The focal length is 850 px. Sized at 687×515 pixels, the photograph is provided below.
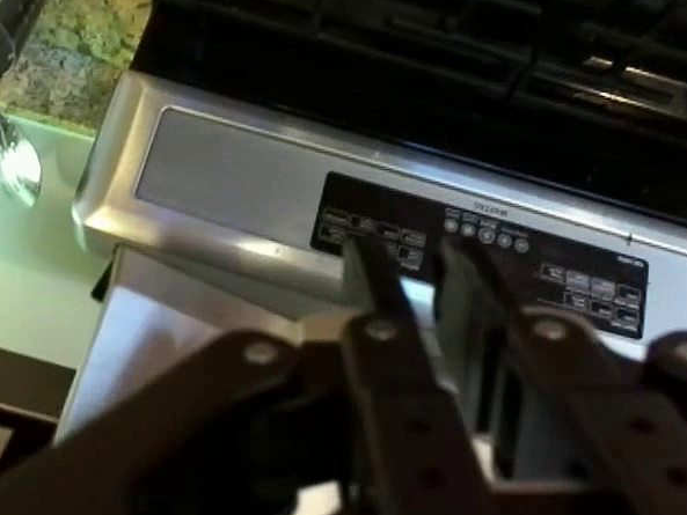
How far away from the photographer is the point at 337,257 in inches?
30.70

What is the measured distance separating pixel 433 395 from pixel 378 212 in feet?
2.295

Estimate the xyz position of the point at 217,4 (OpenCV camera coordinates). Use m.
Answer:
(-0.128, -0.256, 0.840)

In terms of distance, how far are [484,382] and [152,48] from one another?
0.749 meters

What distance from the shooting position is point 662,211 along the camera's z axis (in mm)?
878

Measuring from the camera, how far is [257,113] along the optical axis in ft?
2.664

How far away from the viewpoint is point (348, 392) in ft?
0.384

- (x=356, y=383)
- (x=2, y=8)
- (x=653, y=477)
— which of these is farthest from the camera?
(x=2, y=8)

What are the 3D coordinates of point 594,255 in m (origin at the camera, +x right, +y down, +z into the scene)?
(0.236, -0.003, 0.834)

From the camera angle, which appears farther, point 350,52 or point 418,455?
point 350,52

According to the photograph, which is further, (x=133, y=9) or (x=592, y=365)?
(x=133, y=9)

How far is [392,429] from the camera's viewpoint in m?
0.098

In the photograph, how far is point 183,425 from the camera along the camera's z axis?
0.102 m

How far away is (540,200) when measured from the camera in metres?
0.840

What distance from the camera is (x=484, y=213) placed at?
2.706 ft

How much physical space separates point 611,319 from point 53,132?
2.023 ft

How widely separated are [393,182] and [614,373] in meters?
0.701
